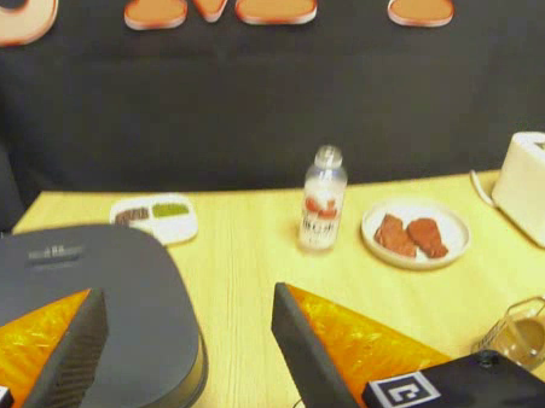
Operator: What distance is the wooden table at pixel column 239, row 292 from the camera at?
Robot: Around 0.568 m.
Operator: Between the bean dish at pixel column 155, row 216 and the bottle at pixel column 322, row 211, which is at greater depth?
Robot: The bean dish.
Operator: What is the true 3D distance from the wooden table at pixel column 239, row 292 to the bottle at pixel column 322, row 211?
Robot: Around 0.182 m.
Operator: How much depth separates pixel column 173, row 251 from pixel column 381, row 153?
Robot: Around 0.153 m.
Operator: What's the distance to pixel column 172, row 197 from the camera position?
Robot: Around 0.790 m.
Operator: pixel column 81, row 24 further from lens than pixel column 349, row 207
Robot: No.
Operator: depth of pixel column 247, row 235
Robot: Around 0.698 m.
